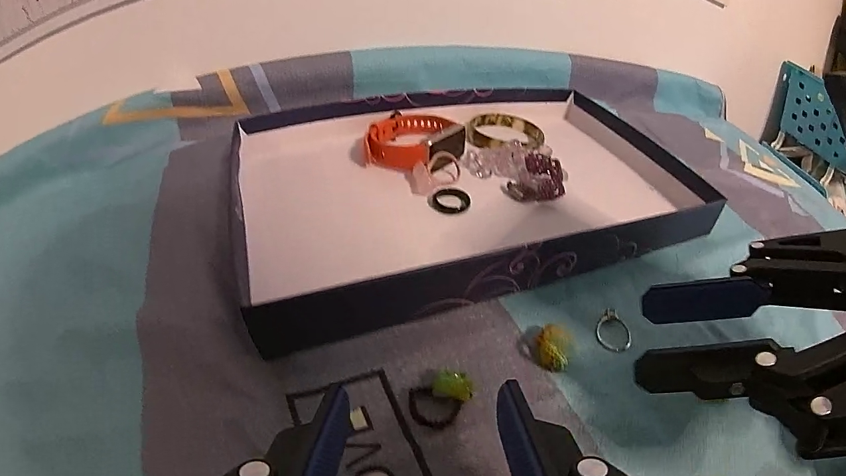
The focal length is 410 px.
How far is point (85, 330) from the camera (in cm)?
15.6
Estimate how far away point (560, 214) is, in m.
0.236
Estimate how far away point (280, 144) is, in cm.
26.8
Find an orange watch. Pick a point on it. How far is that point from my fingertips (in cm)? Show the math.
Where the fingertips would meet: at (420, 395), depth ≈ 13.1 cm
Orange watch: at (445, 135), depth ≈ 24.7 cm
Forward = object depth - fingertip depth = 24.7 - 13.1 = 11.6 cm
Right of the fingertips ≈ 1.6 cm
Down from the fingertips ≈ -13.2 cm
Distance = sqrt(forward^2 + right^2 + down^2) = sqrt(11.6^2 + 1.6^2 + (-13.2)^2) = 17.6 cm
